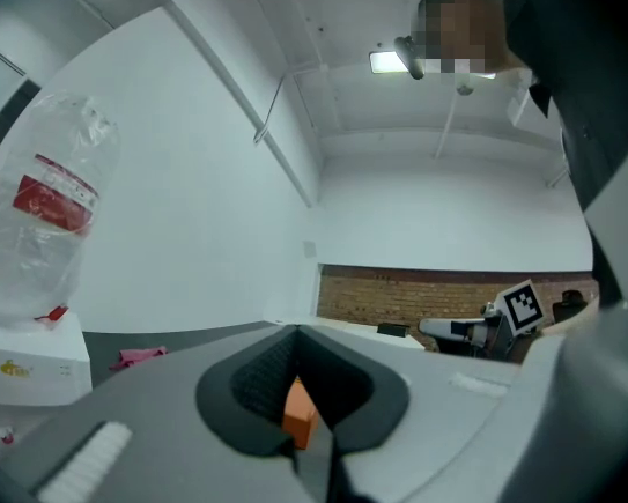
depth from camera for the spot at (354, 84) 1.41 metres
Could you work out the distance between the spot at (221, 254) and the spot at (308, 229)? 1.30 metres
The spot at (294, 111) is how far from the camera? 1.42 metres
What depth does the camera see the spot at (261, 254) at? 1.19 metres
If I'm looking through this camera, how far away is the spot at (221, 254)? 0.84 metres
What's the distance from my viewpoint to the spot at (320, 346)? 0.09 metres
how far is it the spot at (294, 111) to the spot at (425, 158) 1.77 metres
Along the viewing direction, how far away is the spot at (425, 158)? 1.98 metres
